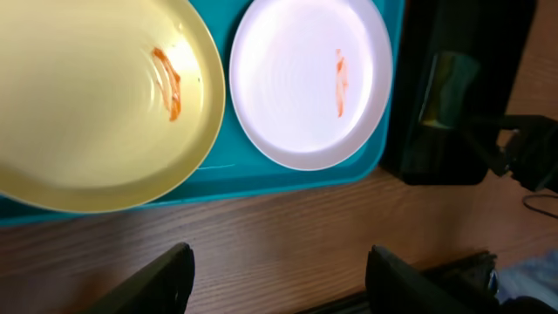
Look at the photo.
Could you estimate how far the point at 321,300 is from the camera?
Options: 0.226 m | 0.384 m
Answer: 0.384 m
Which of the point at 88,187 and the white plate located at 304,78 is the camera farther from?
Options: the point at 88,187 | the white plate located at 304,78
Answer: the white plate located at 304,78
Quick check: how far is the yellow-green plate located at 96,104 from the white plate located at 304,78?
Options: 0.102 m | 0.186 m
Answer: 0.186 m
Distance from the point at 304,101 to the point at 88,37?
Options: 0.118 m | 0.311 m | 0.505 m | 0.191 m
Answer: 0.191 m
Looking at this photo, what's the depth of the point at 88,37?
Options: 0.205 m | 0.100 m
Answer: 0.205 m
